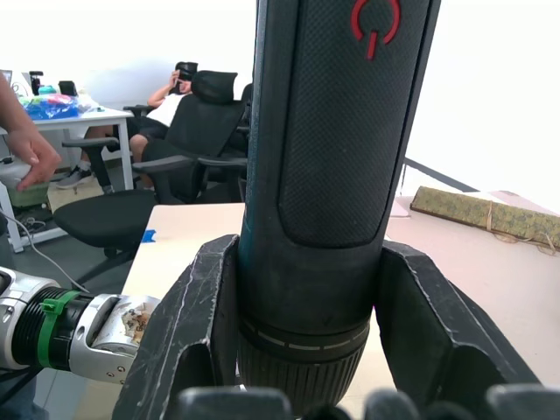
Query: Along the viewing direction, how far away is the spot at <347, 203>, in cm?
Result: I'd say 6.9 cm.
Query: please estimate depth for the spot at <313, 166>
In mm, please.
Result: The depth is 66 mm.
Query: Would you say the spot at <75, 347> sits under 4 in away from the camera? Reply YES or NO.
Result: NO
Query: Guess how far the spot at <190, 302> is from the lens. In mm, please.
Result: The camera is 63 mm from the spot at <190, 302>.
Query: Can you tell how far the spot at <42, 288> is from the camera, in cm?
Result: Looks like 26.8 cm.
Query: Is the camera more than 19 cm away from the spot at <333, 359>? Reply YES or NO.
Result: NO
